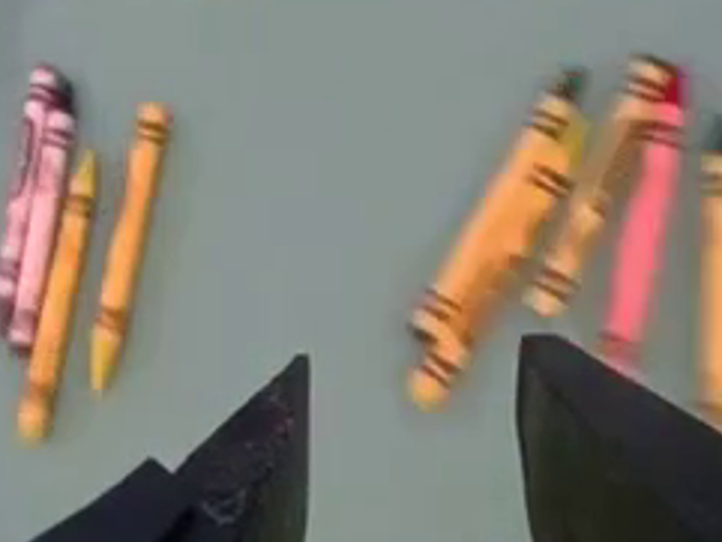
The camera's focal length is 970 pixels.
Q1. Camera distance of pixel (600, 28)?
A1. 11.4 inches from the camera.

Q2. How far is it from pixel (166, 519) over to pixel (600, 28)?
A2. I get 10.0 inches.

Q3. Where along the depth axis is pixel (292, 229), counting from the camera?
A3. Close to 11.7 inches.

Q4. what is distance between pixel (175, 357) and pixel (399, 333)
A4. About 2.7 inches, straight-line.

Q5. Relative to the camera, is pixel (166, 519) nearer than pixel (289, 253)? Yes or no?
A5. yes

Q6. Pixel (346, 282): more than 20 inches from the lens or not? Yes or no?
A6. no

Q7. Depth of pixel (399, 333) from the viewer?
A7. Roughly 11.1 inches from the viewpoint.

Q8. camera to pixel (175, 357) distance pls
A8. Pixel (175, 357) sits about 11.6 inches away.

